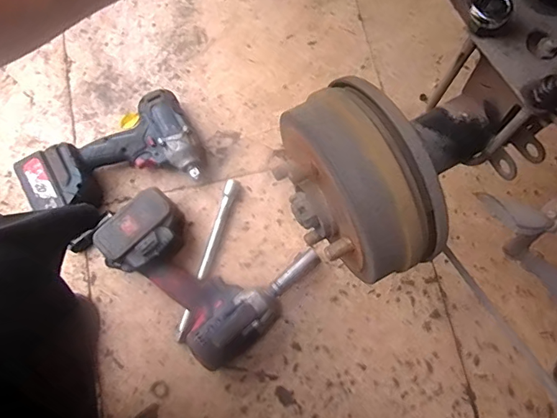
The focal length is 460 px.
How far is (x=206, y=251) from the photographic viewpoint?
2.219ft

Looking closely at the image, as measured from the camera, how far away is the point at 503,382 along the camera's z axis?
614 mm

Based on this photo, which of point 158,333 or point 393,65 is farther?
point 393,65

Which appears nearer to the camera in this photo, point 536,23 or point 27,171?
point 536,23

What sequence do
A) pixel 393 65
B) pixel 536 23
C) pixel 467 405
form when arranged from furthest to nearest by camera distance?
pixel 393 65 > pixel 467 405 > pixel 536 23

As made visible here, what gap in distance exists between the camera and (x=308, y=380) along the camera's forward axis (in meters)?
0.631

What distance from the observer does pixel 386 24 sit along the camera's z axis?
0.760 metres

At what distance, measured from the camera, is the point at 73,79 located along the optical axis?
76.7 cm

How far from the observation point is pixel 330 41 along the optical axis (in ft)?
2.493

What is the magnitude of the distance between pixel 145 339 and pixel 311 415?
25.2cm

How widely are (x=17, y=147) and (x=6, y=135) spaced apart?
29 mm

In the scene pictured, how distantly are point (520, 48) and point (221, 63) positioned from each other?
1.738 ft

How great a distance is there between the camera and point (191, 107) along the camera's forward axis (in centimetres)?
74.6

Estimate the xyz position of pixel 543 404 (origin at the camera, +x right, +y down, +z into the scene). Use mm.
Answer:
(356, 262, 604)

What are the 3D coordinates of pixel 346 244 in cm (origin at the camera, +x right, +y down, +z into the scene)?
(5.5, 2.8, 36.8)

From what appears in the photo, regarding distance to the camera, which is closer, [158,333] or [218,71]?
[158,333]

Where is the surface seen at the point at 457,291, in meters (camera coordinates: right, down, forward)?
(0.257, 0.119, 0.650)

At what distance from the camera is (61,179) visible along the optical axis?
647mm

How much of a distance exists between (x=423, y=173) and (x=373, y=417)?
0.425 meters

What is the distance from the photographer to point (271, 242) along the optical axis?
26.57 inches

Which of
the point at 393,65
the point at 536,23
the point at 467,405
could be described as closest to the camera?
the point at 536,23

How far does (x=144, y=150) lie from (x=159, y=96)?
85 mm

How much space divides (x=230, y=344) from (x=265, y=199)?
0.221 metres
